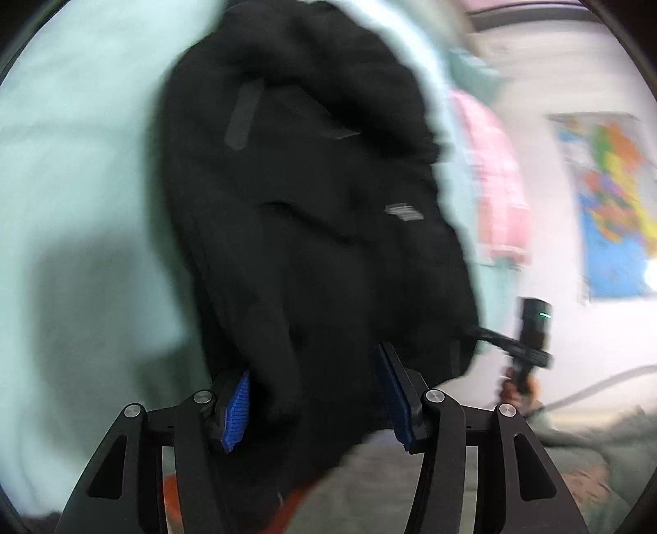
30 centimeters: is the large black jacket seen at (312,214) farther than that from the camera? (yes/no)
No.
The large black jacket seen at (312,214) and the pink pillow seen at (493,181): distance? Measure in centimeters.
Straight line: 87.1 centimeters.
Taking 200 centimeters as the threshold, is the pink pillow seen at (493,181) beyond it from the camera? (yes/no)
No.
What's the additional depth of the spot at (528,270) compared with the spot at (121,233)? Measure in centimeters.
About 82.6 centimeters.
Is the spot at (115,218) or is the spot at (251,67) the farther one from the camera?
the spot at (251,67)
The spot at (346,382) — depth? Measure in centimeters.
Depth: 19.1 centimeters.
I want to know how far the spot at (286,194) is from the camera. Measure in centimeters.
Roughly 16.7 centimeters from the viewpoint.
